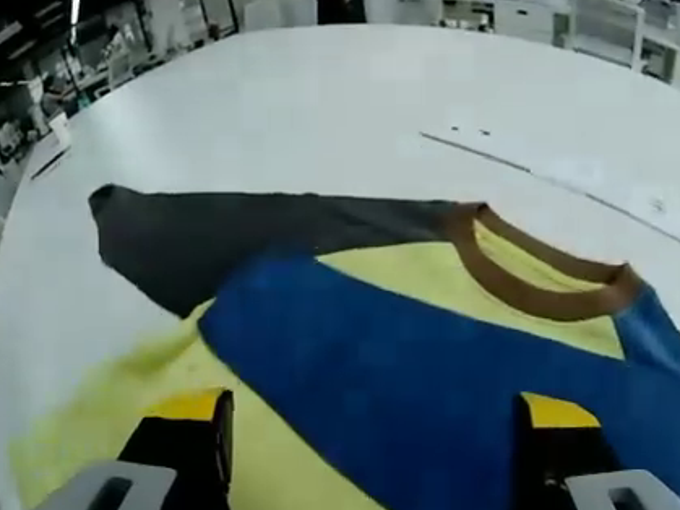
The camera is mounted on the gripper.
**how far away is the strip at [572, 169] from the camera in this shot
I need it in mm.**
264 millimetres

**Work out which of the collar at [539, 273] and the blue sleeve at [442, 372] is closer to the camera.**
the blue sleeve

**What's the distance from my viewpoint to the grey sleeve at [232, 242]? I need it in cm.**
26.4 centimetres

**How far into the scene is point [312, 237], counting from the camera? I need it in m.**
0.253 metres

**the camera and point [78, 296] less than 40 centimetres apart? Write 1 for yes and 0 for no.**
1

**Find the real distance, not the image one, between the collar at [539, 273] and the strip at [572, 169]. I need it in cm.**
14.9 centimetres

